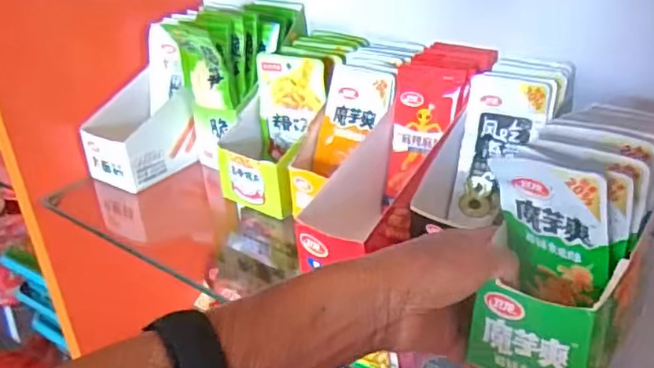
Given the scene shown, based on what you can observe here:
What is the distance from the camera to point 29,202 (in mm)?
698

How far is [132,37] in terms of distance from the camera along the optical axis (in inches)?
31.03

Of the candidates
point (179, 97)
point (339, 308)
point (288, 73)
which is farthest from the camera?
point (179, 97)

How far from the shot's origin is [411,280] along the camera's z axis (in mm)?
335

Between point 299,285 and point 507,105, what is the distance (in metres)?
0.315

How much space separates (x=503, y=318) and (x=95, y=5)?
59.9 cm

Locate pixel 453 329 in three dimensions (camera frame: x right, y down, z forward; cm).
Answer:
(8.1, 9.3, 39.9)

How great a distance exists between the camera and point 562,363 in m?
0.353

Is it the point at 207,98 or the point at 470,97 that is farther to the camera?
the point at 207,98

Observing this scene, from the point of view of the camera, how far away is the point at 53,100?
29.85 inches

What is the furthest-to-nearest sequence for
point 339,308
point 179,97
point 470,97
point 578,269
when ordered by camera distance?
point 179,97 > point 470,97 > point 578,269 > point 339,308

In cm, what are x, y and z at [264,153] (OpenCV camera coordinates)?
(-7.1, -3.5, 70.3)

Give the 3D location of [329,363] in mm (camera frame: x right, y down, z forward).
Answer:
(1, 92, 321)

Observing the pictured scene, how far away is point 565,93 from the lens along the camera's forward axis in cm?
54.3

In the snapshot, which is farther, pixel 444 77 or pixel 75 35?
pixel 75 35

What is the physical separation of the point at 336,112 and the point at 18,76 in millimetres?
375

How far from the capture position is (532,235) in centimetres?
38.7

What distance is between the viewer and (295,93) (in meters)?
0.656

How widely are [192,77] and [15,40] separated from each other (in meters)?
0.198

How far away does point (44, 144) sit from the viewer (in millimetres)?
767

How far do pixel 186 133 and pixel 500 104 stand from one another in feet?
1.214

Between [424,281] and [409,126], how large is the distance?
27.3 centimetres

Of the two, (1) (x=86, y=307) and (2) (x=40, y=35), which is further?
(1) (x=86, y=307)
